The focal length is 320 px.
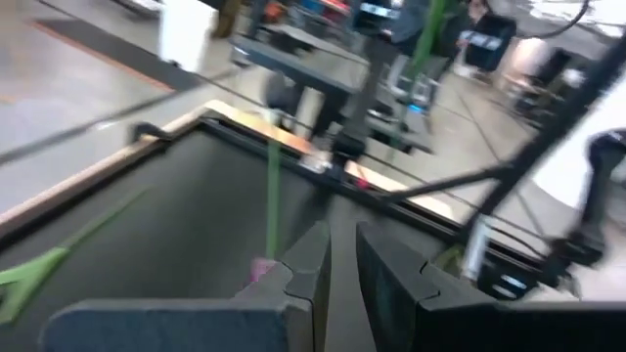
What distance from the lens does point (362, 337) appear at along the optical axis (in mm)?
487

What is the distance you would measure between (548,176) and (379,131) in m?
3.755

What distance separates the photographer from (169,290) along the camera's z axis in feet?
1.422

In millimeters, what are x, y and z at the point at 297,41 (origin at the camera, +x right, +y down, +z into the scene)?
(-69, -528, 1212)

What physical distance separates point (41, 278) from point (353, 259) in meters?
0.473

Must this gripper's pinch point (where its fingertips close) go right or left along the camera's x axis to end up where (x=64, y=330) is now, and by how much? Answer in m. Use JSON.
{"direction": "left", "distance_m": 0.039}

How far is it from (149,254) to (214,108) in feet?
1.646

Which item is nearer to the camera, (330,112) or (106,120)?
(330,112)

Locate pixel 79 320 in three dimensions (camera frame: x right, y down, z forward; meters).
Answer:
(-0.027, 0.016, 0.035)

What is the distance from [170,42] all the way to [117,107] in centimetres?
108.5

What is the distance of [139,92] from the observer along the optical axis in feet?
8.183

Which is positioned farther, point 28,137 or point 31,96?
point 31,96

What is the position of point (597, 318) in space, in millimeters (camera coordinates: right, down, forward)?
(31, 15, 35)

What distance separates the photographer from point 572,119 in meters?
0.600

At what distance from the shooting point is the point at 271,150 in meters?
0.809

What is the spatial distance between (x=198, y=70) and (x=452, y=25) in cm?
327.2

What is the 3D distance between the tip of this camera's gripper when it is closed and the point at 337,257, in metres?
0.513

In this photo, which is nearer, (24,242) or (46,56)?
(24,242)

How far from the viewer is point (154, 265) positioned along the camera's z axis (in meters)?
0.455

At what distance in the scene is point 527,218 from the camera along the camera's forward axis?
3035 mm

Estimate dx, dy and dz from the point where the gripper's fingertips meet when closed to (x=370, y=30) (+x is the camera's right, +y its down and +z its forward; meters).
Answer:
(0.059, -0.208, 0.293)

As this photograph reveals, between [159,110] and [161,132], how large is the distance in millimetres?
1995

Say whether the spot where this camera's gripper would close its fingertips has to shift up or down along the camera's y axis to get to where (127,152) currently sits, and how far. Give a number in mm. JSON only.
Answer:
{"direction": "up", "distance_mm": 71}

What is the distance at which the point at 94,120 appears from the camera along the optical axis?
2037mm

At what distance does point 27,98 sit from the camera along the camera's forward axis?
1980mm

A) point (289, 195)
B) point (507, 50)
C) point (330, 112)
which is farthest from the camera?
point (330, 112)

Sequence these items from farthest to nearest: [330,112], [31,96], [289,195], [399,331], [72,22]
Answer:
1. [72,22]
2. [31,96]
3. [330,112]
4. [289,195]
5. [399,331]
